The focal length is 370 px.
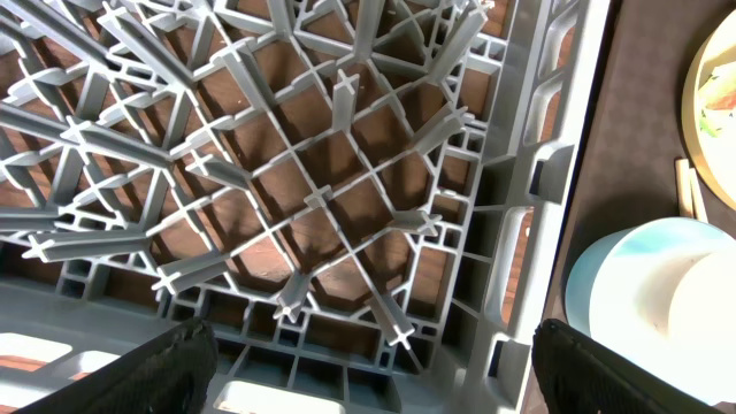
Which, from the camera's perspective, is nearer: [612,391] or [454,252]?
[612,391]

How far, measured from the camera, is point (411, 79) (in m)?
0.262

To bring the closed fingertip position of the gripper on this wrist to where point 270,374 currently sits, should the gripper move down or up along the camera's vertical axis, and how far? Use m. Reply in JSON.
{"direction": "down", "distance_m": 0.064}

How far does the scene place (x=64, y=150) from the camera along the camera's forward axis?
231mm

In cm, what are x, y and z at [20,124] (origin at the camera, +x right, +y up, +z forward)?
(-17.8, 4.2, 18.8)

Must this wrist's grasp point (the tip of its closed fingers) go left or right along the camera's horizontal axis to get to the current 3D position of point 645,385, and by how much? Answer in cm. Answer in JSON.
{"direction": "right", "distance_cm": 4.6}

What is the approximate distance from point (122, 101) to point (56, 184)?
2.60 inches

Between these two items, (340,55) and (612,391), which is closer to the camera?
(612,391)

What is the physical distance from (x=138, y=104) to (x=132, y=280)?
11.5 cm

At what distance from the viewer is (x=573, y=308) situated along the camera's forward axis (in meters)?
0.255

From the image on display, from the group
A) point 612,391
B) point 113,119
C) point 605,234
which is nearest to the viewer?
point 612,391

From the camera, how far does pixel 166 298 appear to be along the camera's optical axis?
0.775ft

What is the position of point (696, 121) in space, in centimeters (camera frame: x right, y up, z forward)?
(23.8, 6.3, 27.0)

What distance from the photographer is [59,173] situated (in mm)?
231

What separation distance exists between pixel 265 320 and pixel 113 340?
0.086 metres

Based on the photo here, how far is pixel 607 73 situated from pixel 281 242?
0.273 meters

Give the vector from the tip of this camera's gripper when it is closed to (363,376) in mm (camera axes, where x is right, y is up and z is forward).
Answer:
(-4, -77, 150)

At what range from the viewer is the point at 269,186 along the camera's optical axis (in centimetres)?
25.4

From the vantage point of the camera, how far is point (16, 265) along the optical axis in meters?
0.240

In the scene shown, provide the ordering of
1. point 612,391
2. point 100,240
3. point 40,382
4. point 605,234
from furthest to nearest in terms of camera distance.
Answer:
point 605,234 → point 100,240 → point 40,382 → point 612,391

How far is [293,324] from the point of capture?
0.244 m

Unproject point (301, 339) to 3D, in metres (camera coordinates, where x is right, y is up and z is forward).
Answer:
(-0.045, -0.087, 0.244)

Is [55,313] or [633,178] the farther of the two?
[633,178]

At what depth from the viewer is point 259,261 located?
0.254 m

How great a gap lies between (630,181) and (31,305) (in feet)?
1.320

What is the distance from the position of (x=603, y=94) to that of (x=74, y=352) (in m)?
0.370

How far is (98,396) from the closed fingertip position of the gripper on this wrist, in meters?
0.056
